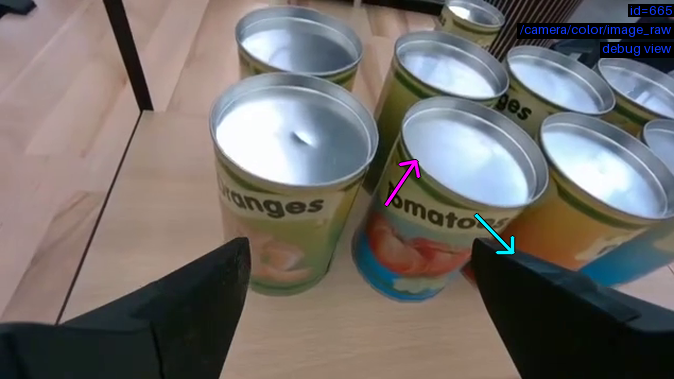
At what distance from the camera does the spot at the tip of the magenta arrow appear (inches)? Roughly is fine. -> 6
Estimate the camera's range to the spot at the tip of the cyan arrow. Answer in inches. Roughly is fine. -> 4
